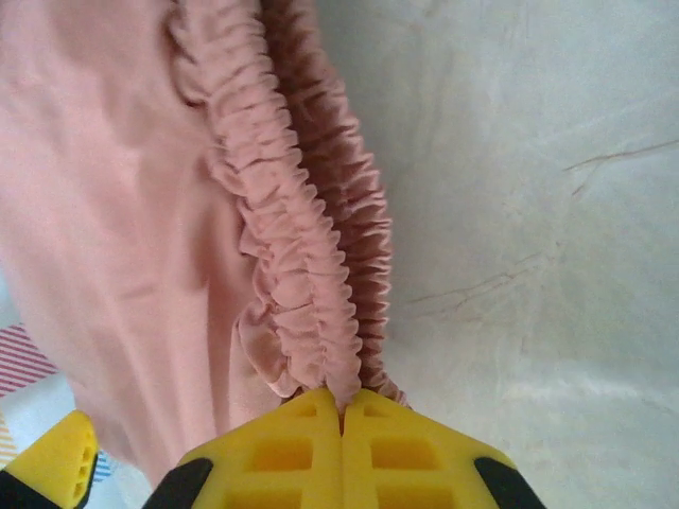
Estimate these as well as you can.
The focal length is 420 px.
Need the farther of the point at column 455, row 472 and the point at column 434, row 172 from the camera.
point at column 434, row 172
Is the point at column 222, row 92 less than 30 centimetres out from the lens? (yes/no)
yes
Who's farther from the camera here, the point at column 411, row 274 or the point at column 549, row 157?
point at column 411, row 274
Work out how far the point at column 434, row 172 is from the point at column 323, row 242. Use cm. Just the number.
3.2
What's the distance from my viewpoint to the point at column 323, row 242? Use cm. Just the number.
9.4
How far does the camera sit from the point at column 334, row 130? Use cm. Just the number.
10.1
